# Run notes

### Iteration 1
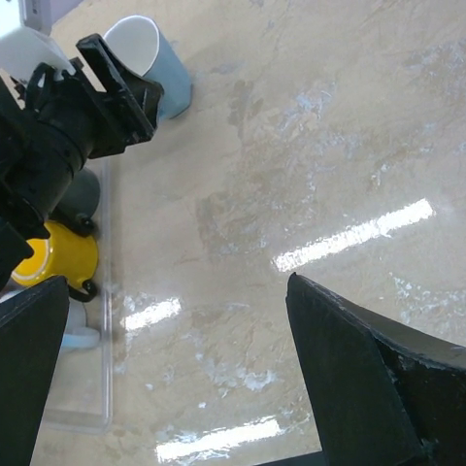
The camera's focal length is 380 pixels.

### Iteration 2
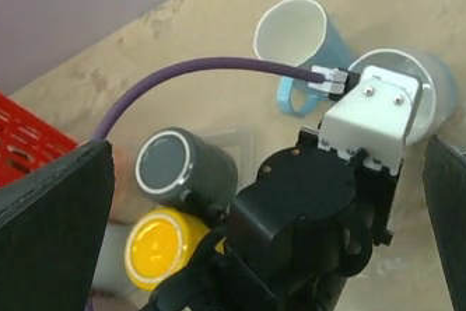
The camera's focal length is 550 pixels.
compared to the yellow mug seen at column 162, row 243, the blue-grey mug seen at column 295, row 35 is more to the right in this shot.
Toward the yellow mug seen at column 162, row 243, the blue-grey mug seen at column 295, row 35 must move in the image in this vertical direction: down.
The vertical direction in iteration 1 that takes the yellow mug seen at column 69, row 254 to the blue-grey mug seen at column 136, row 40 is up.
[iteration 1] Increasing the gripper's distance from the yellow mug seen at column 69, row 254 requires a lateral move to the right.
